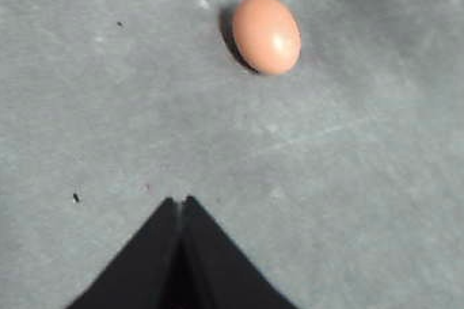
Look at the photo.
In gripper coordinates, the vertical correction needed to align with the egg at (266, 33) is 54 mm down.
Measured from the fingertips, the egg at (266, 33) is 303 mm away.
